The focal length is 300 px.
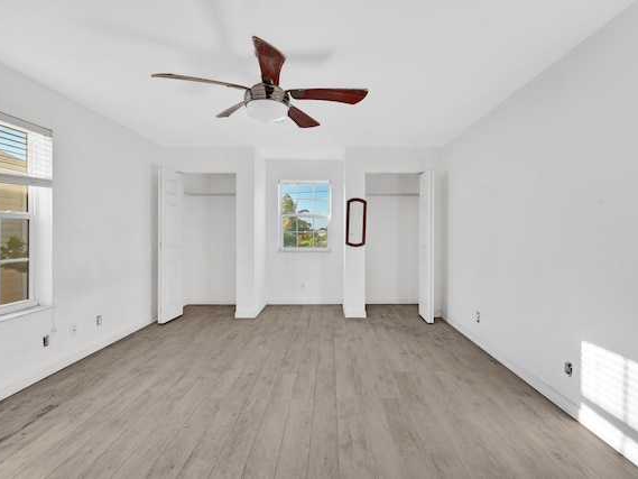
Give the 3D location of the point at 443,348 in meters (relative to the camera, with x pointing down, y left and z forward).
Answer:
(1.22, -1.40, 3.38)

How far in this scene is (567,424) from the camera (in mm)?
2001

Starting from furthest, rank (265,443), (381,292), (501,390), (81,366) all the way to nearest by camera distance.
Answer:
(381,292)
(81,366)
(501,390)
(265,443)

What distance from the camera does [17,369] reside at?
2512 millimetres

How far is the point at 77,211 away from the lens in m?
3.12

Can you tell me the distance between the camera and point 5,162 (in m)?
2.53

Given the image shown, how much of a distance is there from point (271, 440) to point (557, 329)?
2.19m

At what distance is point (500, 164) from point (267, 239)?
147 inches

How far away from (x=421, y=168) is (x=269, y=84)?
3.14 m

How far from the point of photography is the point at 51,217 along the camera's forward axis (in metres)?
2.83

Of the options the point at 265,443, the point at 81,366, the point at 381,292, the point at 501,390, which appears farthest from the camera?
the point at 381,292

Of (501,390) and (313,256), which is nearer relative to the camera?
(501,390)

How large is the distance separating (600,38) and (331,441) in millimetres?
3027

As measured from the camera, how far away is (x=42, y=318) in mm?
2731

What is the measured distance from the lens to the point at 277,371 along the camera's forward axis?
2849 millimetres

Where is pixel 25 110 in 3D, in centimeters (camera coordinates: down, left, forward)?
(-109, 246, 263)

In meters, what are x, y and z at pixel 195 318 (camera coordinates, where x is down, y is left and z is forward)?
(1.18, 1.84, 4.62)

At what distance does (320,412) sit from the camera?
2187mm

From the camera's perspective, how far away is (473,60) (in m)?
2.24

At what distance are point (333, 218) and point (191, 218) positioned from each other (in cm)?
248

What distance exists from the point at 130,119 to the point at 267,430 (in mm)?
3558

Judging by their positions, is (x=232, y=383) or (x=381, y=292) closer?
(x=232, y=383)

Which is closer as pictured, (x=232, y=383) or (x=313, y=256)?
(x=232, y=383)
